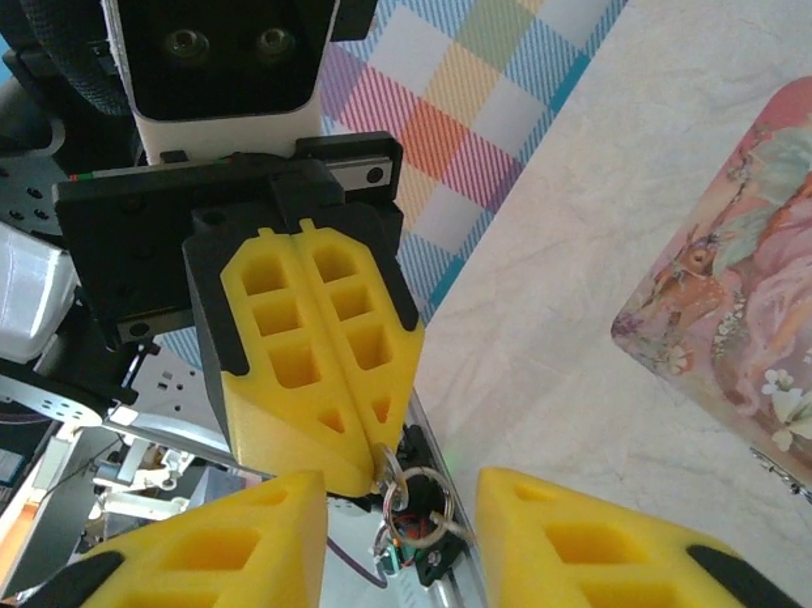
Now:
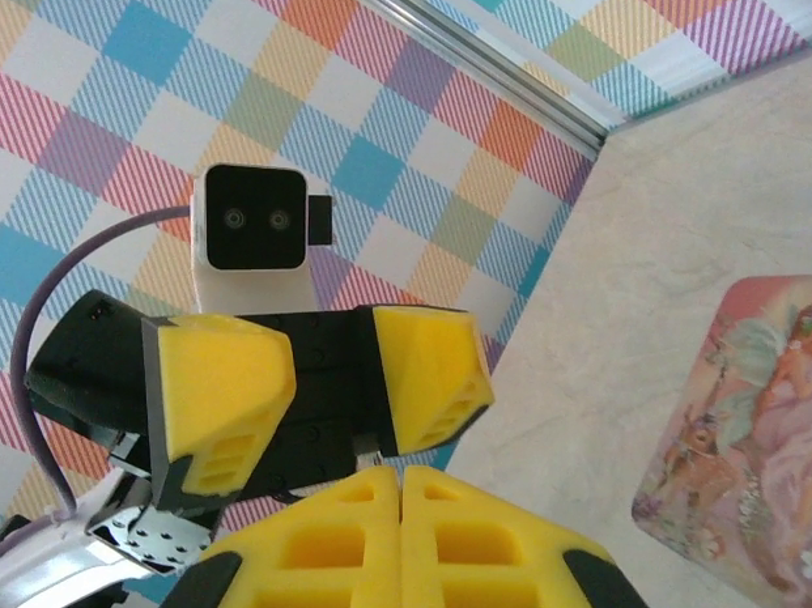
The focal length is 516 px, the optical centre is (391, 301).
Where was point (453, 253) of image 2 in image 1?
[479, 56]
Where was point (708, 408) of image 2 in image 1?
[714, 228]
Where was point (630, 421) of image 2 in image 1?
[638, 246]
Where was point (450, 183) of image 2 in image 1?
out of view
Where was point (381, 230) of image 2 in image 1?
[398, 25]
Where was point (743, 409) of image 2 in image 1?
[752, 230]
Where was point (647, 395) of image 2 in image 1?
[661, 220]
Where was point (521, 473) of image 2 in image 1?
[521, 293]
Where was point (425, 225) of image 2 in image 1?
[450, 20]
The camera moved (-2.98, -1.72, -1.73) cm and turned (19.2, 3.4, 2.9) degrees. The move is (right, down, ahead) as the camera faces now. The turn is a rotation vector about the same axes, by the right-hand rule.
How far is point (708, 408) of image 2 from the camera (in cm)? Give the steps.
In image 1: (714, 228)
Lens distortion: small
Without the rotation = (714, 228) rotated by (-19.2, -3.4, -2.9) degrees = (674, 387)
Parallax in x = 674 - 708 = -34 px
Pixels from centre = 674 - 391 = 283 px
Depth = (focal length * move right - pixels from centre * move ahead) / parallax = (516 * (-2.98) - 283 * (-1.73)) / (-34) = (-1537.68 - (-489.59)) / (-34) = -1048.09 / (-34) = 30.8 cm
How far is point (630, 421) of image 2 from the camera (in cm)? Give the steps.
In image 1: (638, 246)
Lens distortion: small
Without the rotation = (638, 246) rotated by (-19.2, -3.4, -2.9) degrees = (606, 409)
Parallax in x = 606 - 630 = -24 px
Pixels from centre = 606 - 391 = 215 px
Depth = (focal length * move right - pixels from centre * move ahead) / parallax = (516 * (-2.98) - 215 * (-1.73)) / (-24) = (-1537.68 - (-371.95)) / (-24) = -1165.73 / (-24) = 48.6 cm
